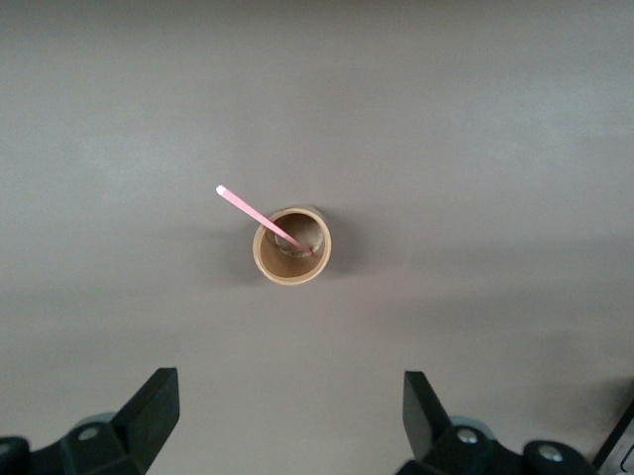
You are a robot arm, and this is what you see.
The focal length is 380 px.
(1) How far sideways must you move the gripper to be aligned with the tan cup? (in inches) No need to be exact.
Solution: Relative to the jaws, the side-to-side position of the tan cup is 1 inch left.
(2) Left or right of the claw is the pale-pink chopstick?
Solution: To center on the pale-pink chopstick, the arm must translate left.
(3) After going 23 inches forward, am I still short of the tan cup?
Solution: No.
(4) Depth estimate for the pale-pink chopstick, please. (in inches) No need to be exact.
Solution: The pale-pink chopstick has a depth from the camera of 16 inches.
